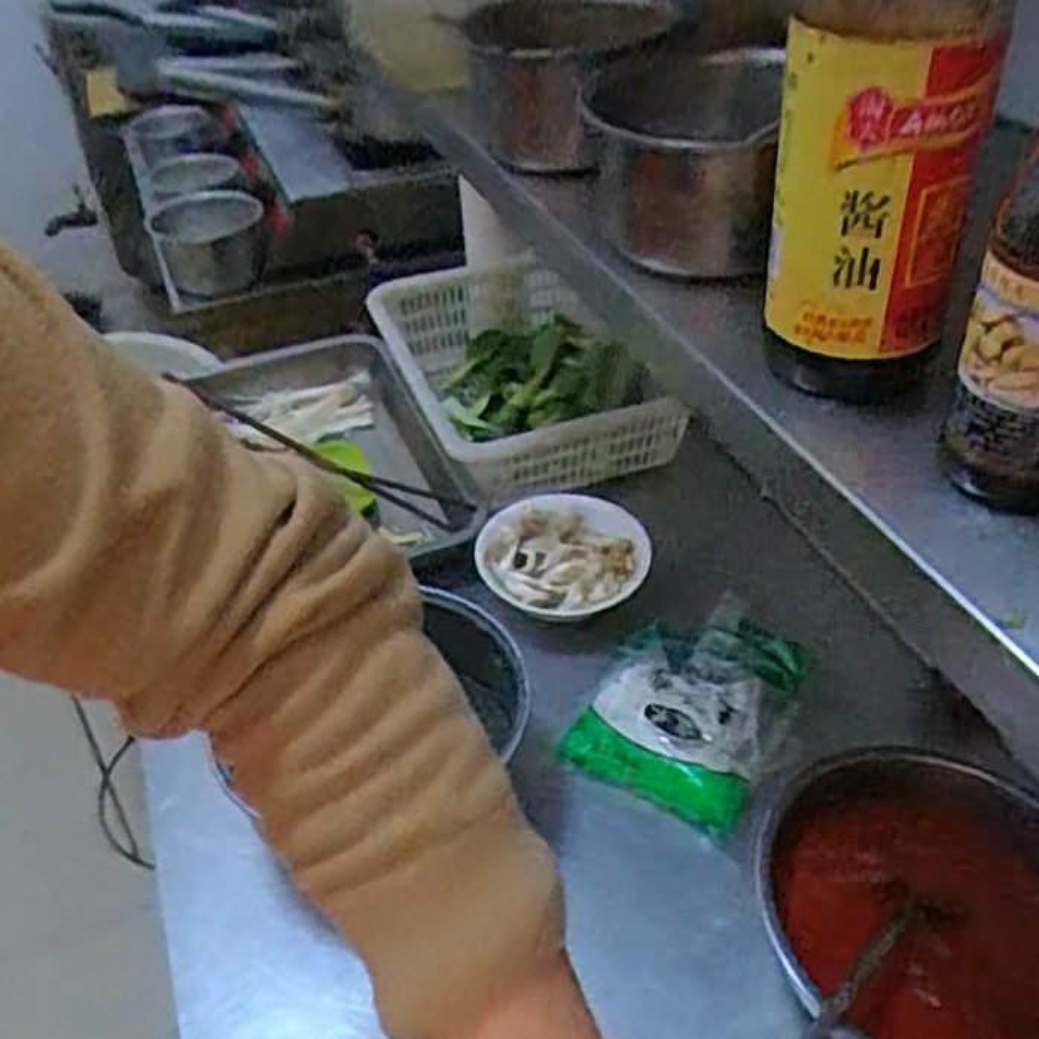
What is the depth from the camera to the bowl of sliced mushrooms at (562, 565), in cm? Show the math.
Edge pixels: (473, 557), (652, 557)
Real span parallel to the image plane ≈ 15.5 cm
Span in the image = 652 − 473 = 179 px
Focal length ≈ 980 px
Depth = focal length × real span ÷ span in the image = 980 × 15.5 ÷ 179 = 84.9 cm
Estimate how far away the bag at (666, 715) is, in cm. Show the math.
Edge pixels: (738, 601), (619, 788)
Real span parallel to the image plane ≈ 16.9 cm
Span in the image = √((738 − 619)² + (788 − 601)²) = 222 px
Depth = focal length × real span ÷ span in the image = 980 × 16.9 ÷ 222 = 74.6 cm
